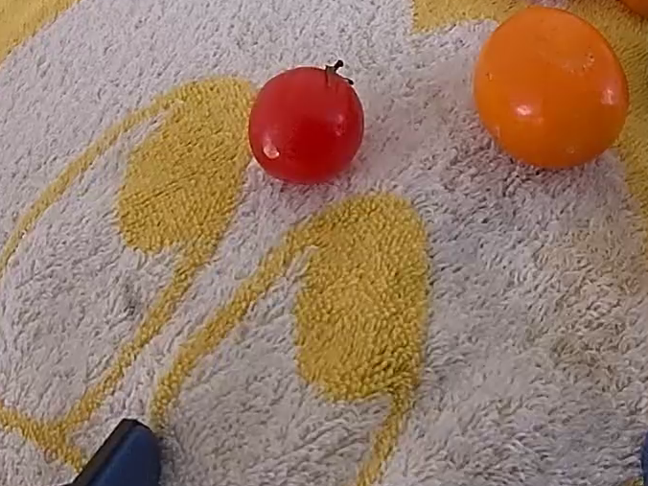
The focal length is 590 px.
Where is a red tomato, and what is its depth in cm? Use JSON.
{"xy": [304, 119], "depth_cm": 12.5}
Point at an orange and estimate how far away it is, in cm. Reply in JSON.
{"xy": [548, 84], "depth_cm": 12.3}
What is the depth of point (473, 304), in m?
0.125
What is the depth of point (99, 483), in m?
0.086
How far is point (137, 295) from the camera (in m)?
0.128
